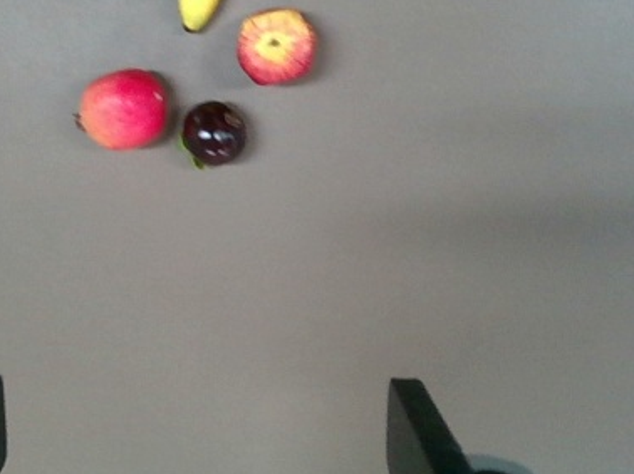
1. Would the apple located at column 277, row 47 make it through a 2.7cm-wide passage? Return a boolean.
false
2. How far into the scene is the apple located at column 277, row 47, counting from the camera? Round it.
55cm
